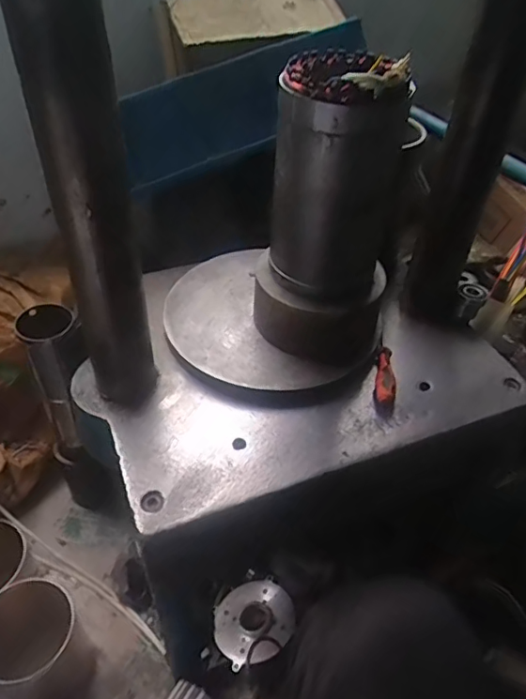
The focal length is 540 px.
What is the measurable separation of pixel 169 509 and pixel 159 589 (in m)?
0.386

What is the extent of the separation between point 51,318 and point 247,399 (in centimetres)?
34.3

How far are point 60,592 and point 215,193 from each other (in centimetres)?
59.5

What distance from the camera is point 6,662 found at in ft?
2.142

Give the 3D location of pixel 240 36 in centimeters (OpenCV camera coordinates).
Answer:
(-3.1, -43.4, 74.2)

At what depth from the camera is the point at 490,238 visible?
4.200 ft

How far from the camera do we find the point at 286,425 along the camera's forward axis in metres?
0.569

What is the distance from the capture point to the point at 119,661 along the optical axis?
802 millimetres

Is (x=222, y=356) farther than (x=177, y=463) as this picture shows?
Yes

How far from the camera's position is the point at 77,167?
40.0 cm

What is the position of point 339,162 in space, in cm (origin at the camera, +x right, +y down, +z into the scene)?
(6.8, -16.7, 47.8)

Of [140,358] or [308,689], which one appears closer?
[308,689]

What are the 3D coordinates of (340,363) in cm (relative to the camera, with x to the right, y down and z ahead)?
(8.6, 1.6, 59.3)

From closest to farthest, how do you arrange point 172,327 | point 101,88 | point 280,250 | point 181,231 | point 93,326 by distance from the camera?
point 101,88 < point 93,326 < point 280,250 < point 172,327 < point 181,231

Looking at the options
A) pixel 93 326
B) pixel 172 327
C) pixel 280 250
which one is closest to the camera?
pixel 93 326

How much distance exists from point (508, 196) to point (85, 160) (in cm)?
101.1

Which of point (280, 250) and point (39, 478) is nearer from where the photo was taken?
point (280, 250)

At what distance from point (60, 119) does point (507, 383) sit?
0.537 meters

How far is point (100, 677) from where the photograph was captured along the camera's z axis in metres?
0.784

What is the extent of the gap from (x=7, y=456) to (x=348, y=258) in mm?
727

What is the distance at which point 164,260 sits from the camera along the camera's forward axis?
1019 mm

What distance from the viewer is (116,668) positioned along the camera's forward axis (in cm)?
79.5

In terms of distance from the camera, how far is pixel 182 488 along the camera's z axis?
50.6cm
